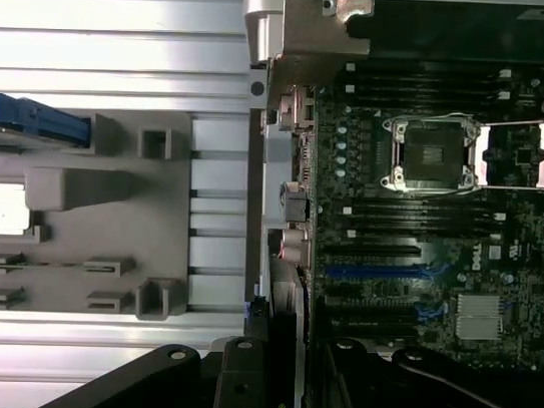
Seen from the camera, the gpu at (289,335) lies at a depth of 13 cm.
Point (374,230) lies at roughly 39 cm from the camera.
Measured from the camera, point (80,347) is 41 cm away.
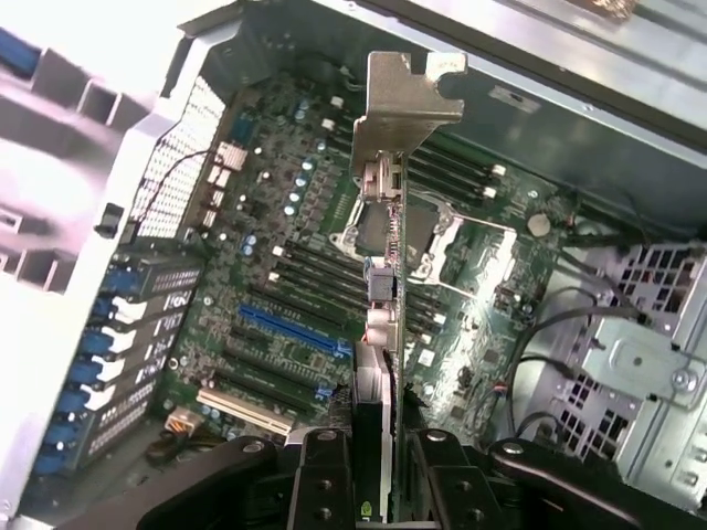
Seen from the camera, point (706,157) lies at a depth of 23 cm.
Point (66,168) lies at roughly 39 cm from the camera.
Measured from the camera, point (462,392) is 39 cm away.
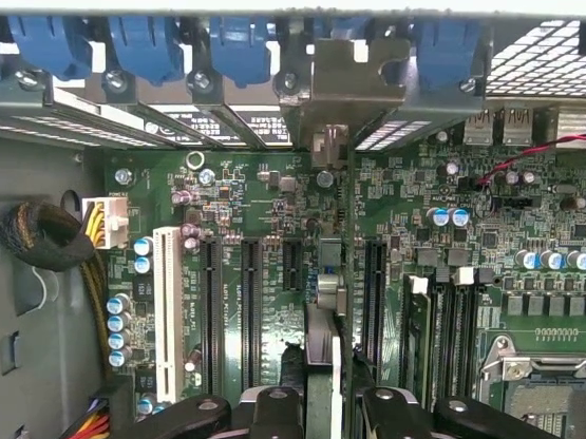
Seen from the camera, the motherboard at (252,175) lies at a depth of 21 cm.
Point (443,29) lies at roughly 8 cm from the camera.
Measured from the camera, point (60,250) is 16 cm away.
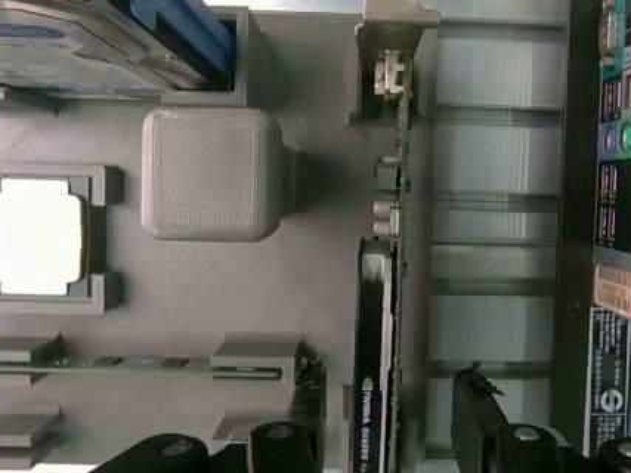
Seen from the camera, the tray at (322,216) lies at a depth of 27 cm.
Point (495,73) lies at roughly 26 cm from the camera.
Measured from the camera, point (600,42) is 23 cm away.
